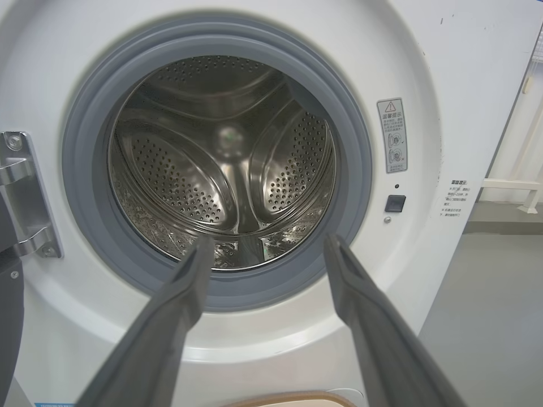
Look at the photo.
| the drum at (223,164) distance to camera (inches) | 25 |
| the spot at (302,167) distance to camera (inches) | 24 |
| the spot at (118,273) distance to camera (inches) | 13 |
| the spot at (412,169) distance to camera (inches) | 13 |
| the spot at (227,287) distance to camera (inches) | 15 |
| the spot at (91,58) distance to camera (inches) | 9 |
